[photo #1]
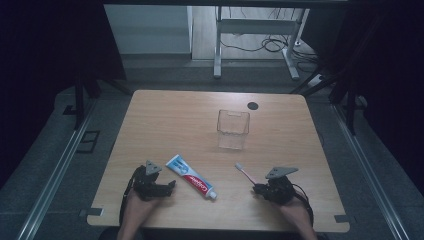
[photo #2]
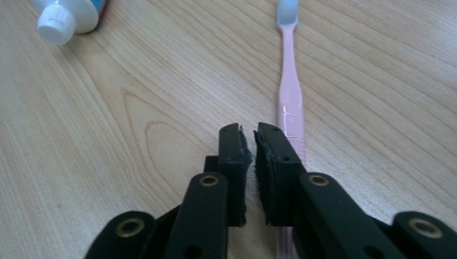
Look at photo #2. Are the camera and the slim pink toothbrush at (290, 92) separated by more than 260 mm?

No

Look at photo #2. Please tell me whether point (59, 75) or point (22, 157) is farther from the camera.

Point (59, 75)

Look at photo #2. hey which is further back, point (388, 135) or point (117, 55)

Point (117, 55)

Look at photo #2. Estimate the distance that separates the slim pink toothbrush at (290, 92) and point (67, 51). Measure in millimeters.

Around 156 mm

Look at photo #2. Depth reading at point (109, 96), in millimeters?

Around 143 mm

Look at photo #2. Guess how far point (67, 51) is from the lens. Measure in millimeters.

Around 165 mm

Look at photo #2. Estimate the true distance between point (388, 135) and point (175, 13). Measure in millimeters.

Around 153 mm

